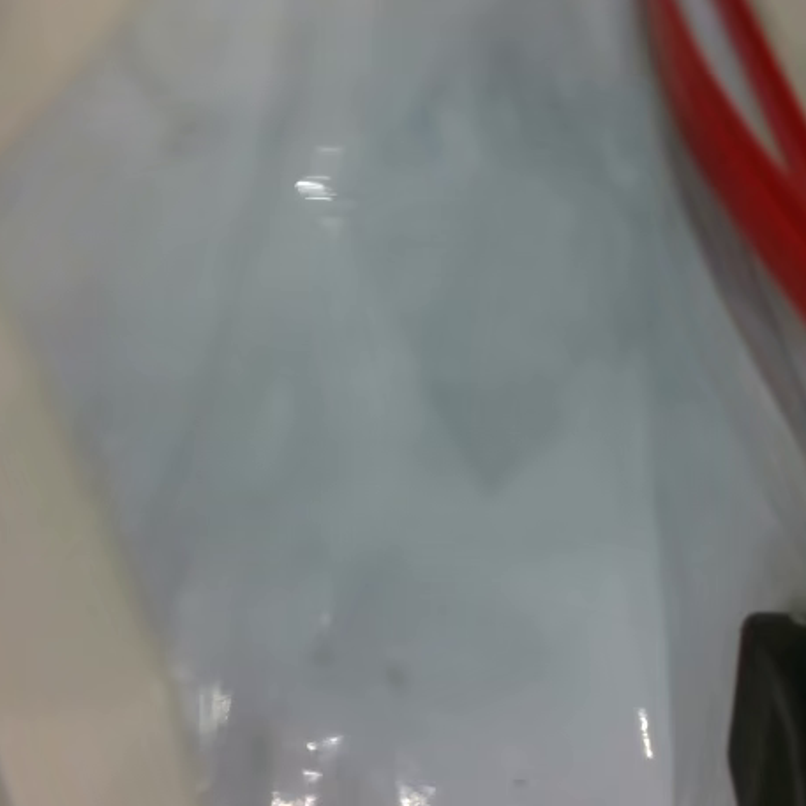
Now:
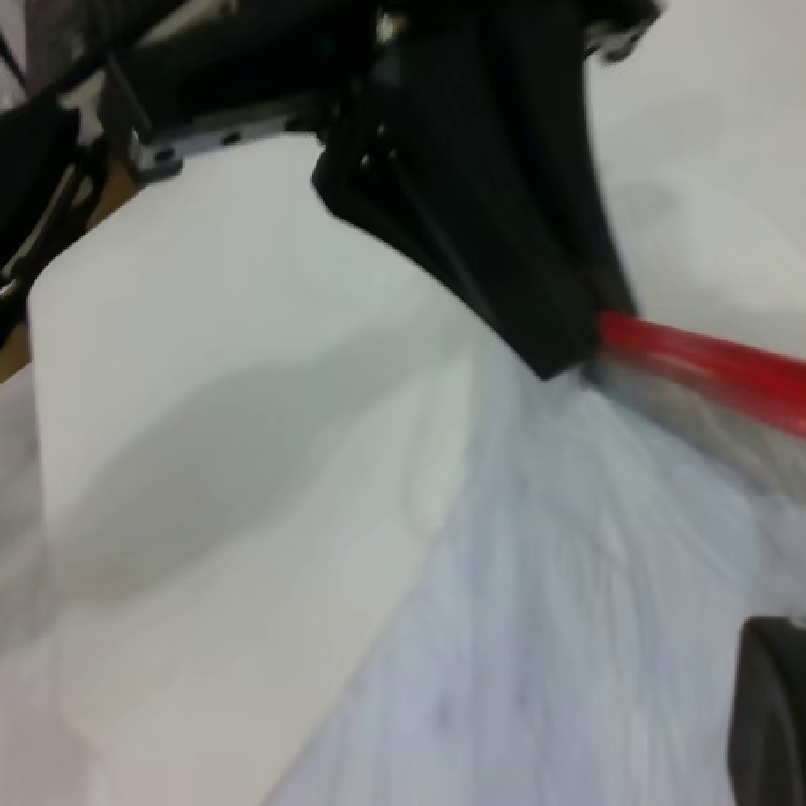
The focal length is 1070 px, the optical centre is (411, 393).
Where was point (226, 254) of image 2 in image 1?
out of view
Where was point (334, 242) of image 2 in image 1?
out of view
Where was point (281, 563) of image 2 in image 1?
[72, 97]
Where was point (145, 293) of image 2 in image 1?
out of view
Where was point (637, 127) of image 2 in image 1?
out of view
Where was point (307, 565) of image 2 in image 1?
[108, 97]
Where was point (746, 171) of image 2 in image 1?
out of view
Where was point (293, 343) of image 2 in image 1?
out of view
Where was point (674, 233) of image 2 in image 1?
out of view
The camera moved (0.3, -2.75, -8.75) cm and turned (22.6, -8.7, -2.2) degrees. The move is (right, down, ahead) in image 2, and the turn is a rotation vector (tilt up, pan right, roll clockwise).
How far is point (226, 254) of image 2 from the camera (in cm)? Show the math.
In image 1: out of view, so can't triangulate
Depth by eye ≈ 63.4 cm
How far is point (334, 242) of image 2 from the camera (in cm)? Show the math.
In image 1: out of view, so can't triangulate
Depth by eye ≈ 58.1 cm
